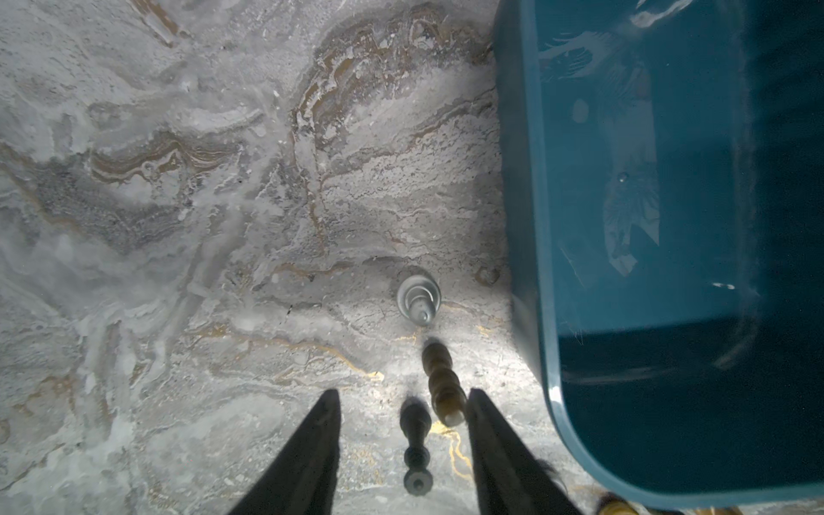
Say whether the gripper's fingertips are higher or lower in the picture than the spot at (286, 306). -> The gripper's fingertips are lower in the picture.
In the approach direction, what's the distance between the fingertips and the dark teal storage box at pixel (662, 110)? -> The dark teal storage box at pixel (662, 110): 11.4 centimeters.
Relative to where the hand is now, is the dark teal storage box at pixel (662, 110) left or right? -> Looks like right.
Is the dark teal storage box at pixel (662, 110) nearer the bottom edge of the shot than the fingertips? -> No.
